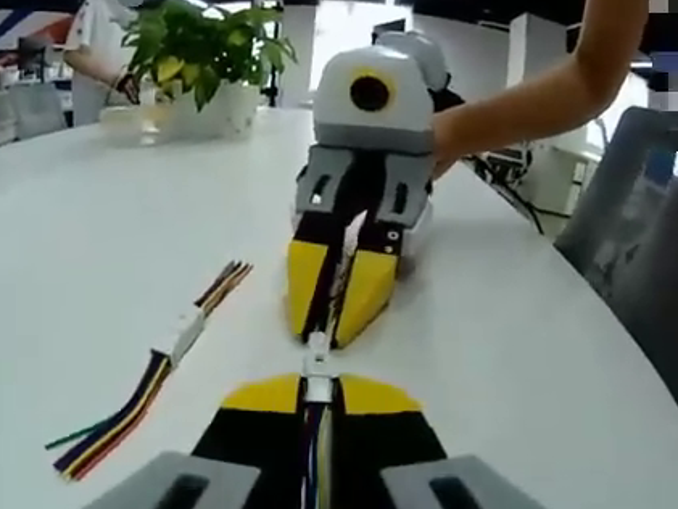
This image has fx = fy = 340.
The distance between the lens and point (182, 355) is 13.2 centimeters.
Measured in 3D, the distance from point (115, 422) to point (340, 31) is 587.4 centimeters.
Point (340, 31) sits 467.3 centimeters from the camera.
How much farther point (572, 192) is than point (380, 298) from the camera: 328.1 centimeters.
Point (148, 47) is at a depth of 51.0 centimeters.
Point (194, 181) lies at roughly 35.8 centimeters from the camera.
